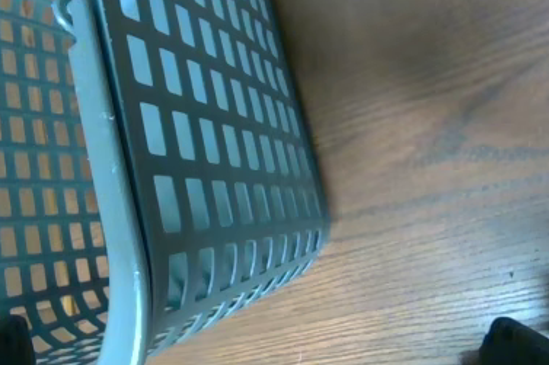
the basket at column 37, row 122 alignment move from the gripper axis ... Left: 185 millimetres, down: 65 millimetres.
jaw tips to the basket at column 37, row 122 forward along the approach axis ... 313 millimetres.
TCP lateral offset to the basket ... Left: 185 millimetres.
